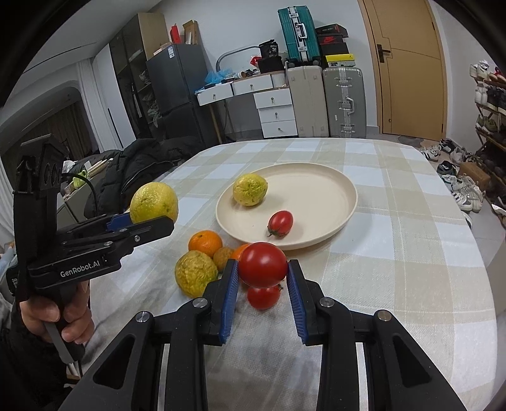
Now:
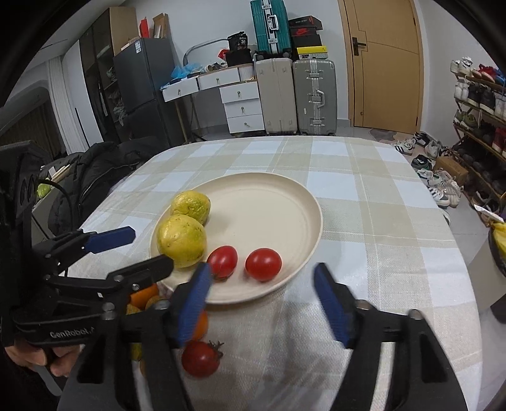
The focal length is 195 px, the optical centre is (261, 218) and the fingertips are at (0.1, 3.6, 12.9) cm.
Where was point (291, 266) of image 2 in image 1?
[334, 227]
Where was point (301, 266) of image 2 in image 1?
[342, 227]
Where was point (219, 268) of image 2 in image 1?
[279, 226]
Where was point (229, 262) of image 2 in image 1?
[287, 222]
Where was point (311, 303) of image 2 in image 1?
[351, 253]
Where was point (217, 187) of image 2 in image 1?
[270, 173]
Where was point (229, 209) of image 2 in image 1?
[282, 190]
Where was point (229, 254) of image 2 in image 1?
[287, 217]
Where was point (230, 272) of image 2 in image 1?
[287, 230]
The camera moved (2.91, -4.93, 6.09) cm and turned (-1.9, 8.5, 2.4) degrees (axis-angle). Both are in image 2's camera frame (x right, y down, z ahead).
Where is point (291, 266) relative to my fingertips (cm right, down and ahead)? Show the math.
In image 1: (334, 227)
Lens distortion: small
Corrected for the turn = (334, 227) rotated by (1.9, -8.5, -2.4) degrees = (303, 218)
Parallax in y = 218 - 266 = -48 px
Pixels from centre = 218 - 218 = 0 px
Depth = (focal length * move down - pixels from centre * move ahead) / parallax = (195 * (-4.93) - 0 * 6.09) / (-48) = (-961.35 - 0) / (-48) = -961.35 / (-48) = 20.0 cm
Right of the camera ≈ 3.1 cm
Down from the camera ≈ 5.1 cm
Offset = (right, down, depth) - fingertips = (3.1, 5.1, 20.0) - (0.1, 3.6, 12.9) = (3.0, 1.5, 7.1) cm
Would the fingertips close on that exact spot? no
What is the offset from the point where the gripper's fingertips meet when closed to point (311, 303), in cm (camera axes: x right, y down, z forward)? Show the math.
In image 1: (351, 253)
Lens distortion: too large to triangulate
Depth by eye ≈ 16.7 cm
Right of the camera ≈ 4.7 cm
Down from the camera ≈ 8.0 cm
Offset = (right, down, depth) - fingertips = (4.7, 8.0, 16.7) - (0.1, 3.6, 12.9) = (4.6, 4.4, 3.8) cm
Would the fingertips close on that exact spot? no
